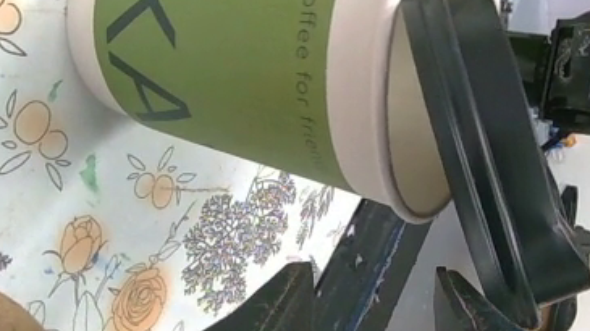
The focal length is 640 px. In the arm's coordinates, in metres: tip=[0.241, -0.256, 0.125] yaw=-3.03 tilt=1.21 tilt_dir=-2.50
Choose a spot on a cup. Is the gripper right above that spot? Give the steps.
Cup: at (241, 33)
Where the gripper would land: (42, 208)
Offset right in the image ≈ 0.009 m
Offset up in the image ≈ 0.053 m
Image right, in the arm's axes = (cos(yaw), sin(yaw)) = (cos(-3.03), sin(-3.03)) = (-0.994, -0.111)
Image up, in the arm's axes = (-sin(yaw), cos(yaw)) = (0.111, -0.994)
Move = offset right × image right + offset up × image up = 0.009 × (-0.994, -0.111) + 0.053 × (0.111, -0.994) = (-0.003, -0.054) m
Goal = tip + move = (0.241, -0.256) + (-0.003, -0.054) = (0.238, -0.310) m
Length of the move = √((-0.003)² + (-0.054)²) = 0.054 m
Lined up (within 0.02 m)? 0.054 ≥ 0.02, so no
